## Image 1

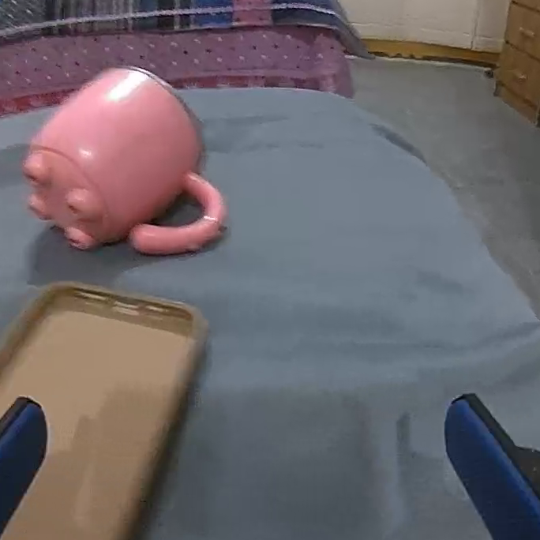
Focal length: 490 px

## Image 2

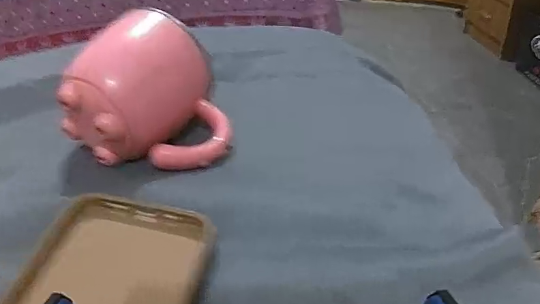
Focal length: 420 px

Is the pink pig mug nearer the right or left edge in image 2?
Left.
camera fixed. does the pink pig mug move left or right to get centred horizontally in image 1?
Right.
